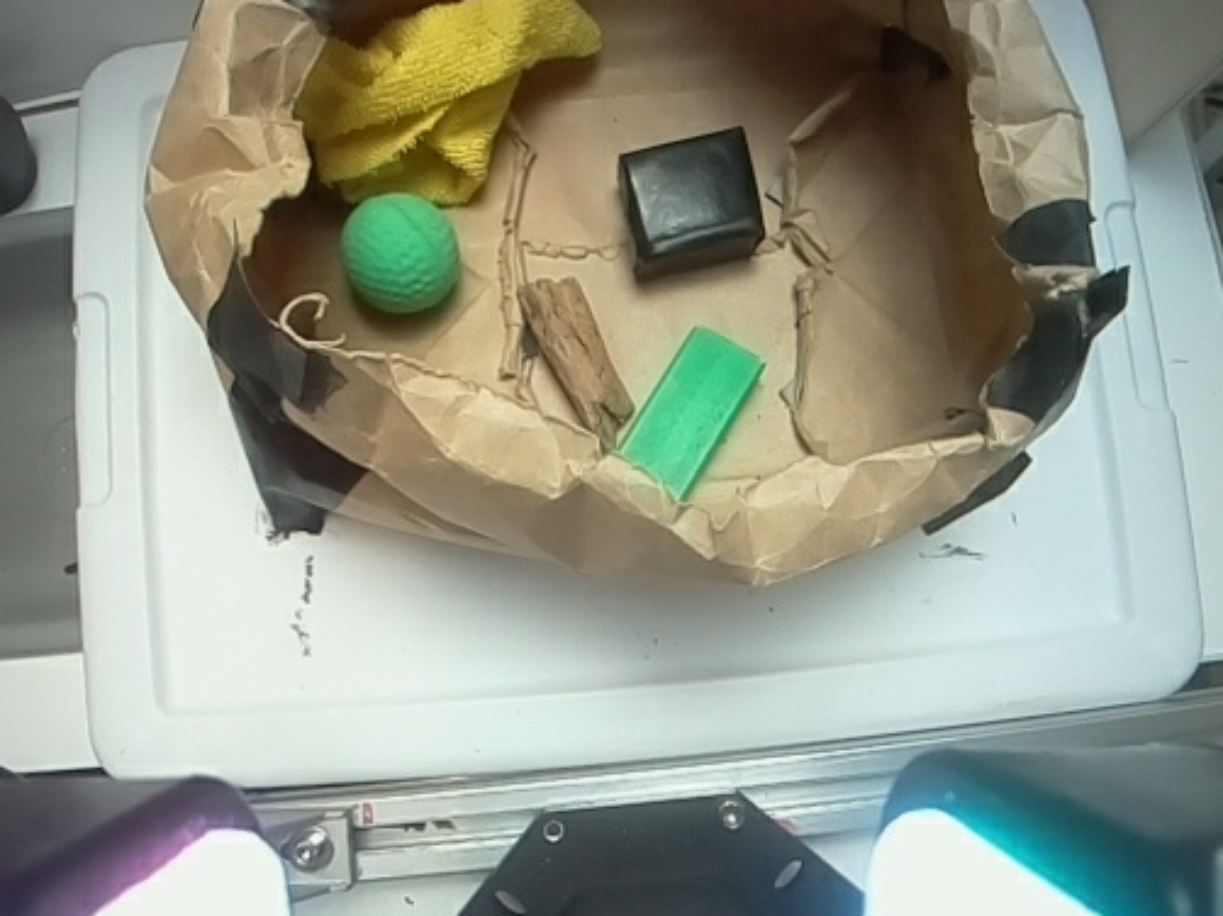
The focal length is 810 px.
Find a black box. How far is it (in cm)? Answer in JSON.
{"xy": [688, 203], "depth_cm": 27.9}
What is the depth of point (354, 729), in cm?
28.4
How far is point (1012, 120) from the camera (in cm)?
20.0
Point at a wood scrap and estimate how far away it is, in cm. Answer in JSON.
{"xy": [578, 349], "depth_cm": 28.0}
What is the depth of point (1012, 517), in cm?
28.9
